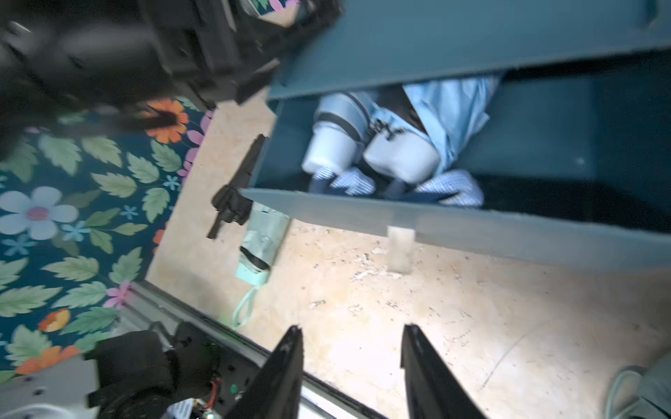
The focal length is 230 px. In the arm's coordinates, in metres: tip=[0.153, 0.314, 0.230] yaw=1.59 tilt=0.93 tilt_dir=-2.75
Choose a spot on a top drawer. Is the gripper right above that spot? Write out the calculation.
Top drawer: pixel (392, 41)
Spot straight below the gripper: (425, 318)
Gap right in the image ≈ 0.032 m, after correcting for the viewing angle (in raw pixels, the point is left of the landing spot)
Gap up in the image ≈ 0.132 m
Image right, in the arm's axes = (cos(yaw), sin(yaw)) = (cos(1.59), sin(1.59)) = (-0.019, 1.000)
Image up, in the arm's axes = (-sin(yaw), cos(yaw)) = (-1.000, -0.019)
Move = gap right × image right + gap up × image up = 0.032 × (-0.019, 1.000) + 0.132 × (-1.000, -0.019) = (-0.133, 0.029) m
Target = tip + move = (0.153, 0.314) + (-0.133, 0.029) = (0.020, 0.343) m
Distance to move = √((-0.133)² + 0.029²) = 0.136 m
Lined up (within 0.02 m)? 0.136 ≥ 0.02, so no
